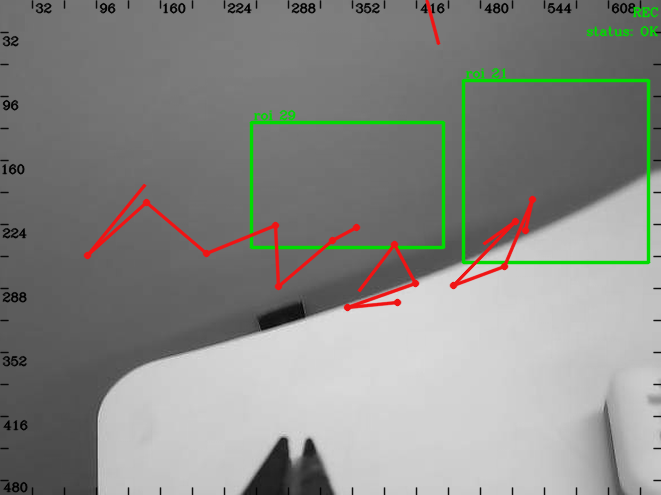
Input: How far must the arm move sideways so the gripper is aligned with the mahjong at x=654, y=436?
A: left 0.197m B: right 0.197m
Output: B
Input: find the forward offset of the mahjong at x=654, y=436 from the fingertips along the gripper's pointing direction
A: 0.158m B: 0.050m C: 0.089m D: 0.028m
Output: A
